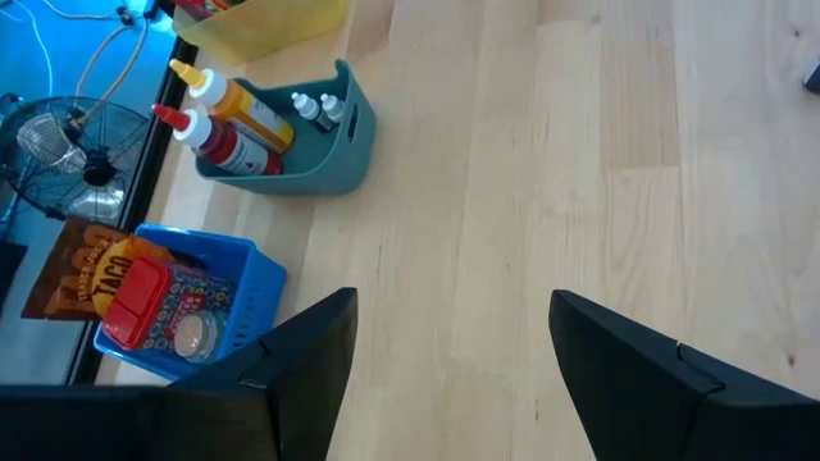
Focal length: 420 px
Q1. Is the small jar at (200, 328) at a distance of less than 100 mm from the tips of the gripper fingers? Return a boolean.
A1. False

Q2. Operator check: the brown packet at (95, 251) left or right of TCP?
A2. Left

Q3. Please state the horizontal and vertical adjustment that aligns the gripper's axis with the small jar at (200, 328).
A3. Left: 16.7 cm, down: 11.3 cm

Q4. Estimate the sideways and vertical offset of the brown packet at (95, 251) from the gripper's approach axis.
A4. Left: 25.7 cm, down: 6.5 cm

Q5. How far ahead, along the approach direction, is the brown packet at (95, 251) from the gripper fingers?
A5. Approx. 19.6 cm

